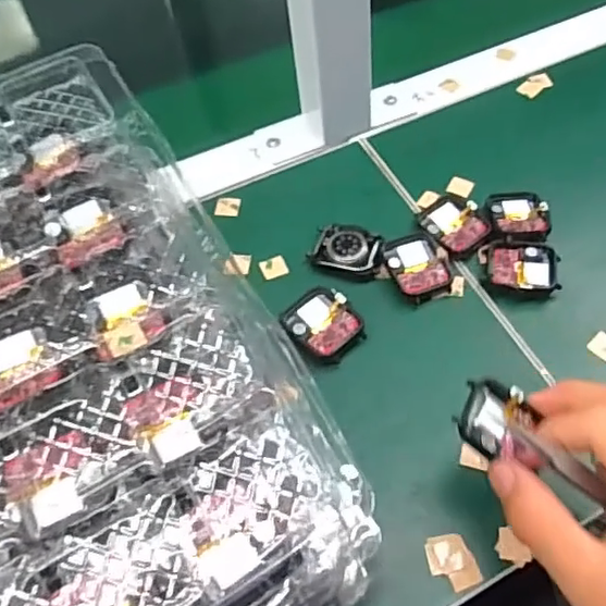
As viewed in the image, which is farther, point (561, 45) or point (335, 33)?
point (561, 45)

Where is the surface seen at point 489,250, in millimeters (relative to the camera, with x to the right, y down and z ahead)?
(122, -34, 399)

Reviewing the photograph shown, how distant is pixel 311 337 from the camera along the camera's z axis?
0.38m

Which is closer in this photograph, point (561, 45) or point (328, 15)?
point (328, 15)

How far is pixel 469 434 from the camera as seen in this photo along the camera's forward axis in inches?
11.07

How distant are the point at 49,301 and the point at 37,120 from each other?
0.358 ft

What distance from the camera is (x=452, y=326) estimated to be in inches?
14.98

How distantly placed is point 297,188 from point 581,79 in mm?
246

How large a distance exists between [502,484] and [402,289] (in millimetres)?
153

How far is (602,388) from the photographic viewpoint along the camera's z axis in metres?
0.27

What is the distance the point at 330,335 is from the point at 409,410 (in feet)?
0.21

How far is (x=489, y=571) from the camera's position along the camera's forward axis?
1.005ft

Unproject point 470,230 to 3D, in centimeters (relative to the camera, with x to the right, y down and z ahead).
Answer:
(11.2, -4.8, 41.0)

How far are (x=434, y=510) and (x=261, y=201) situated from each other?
0.24 meters

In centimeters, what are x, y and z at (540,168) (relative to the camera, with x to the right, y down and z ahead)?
(17.8, -10.0, 45.5)

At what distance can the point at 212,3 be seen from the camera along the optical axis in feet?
2.63

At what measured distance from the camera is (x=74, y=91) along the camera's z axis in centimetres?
35.5

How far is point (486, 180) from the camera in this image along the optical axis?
44.7 cm

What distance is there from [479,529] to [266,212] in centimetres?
24.8

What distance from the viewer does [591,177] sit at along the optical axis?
439 millimetres
